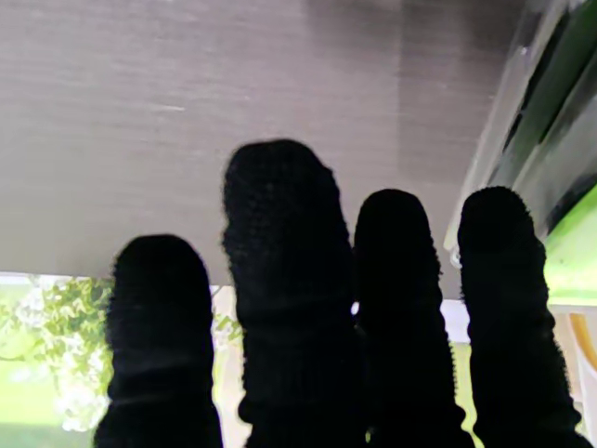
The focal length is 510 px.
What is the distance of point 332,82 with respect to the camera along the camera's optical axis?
16.0 cm

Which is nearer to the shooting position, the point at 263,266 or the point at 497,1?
the point at 263,266

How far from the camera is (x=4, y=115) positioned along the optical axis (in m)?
0.202

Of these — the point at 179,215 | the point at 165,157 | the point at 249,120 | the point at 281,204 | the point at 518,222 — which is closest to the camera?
the point at 281,204

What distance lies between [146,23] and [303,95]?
0.158ft

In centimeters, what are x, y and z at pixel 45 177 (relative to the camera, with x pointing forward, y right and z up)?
(25.1, -11.0, 2.0)

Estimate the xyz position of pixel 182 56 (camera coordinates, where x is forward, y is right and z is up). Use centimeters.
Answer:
(15.8, -3.2, 4.8)

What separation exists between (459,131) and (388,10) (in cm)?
6.0

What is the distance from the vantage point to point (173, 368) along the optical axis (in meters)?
0.099

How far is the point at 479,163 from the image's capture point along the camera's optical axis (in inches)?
7.58

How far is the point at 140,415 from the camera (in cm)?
9.9

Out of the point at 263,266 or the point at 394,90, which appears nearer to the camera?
the point at 263,266

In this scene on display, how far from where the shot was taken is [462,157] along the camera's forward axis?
0.627ft

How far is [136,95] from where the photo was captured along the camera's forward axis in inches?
7.08

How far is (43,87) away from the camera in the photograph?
18.3cm

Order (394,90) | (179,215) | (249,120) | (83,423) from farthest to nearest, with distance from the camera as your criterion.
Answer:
(83,423)
(179,215)
(249,120)
(394,90)

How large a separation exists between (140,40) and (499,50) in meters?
0.100

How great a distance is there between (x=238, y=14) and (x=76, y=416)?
15.23 inches

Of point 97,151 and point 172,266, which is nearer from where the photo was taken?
point 172,266

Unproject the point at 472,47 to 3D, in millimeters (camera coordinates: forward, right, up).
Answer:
(137, 48, 49)

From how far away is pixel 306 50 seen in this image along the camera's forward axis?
14.9cm

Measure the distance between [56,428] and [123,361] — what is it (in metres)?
0.385

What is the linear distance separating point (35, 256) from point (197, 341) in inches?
12.45
